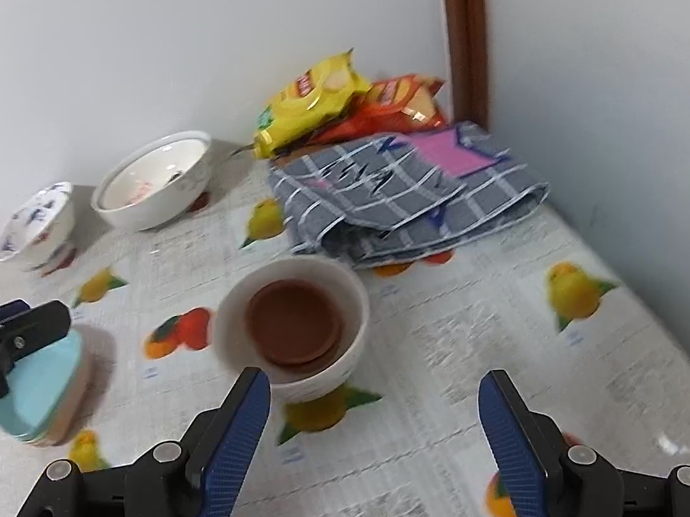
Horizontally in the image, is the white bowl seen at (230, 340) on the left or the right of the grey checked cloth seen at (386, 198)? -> Left.
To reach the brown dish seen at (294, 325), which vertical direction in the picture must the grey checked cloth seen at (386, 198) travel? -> Down.
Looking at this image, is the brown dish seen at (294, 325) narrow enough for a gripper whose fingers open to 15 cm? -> Yes.
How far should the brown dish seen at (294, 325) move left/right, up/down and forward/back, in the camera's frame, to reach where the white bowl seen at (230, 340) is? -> Left by 5.1 cm, down by 1.2 cm, back by 0.9 cm.
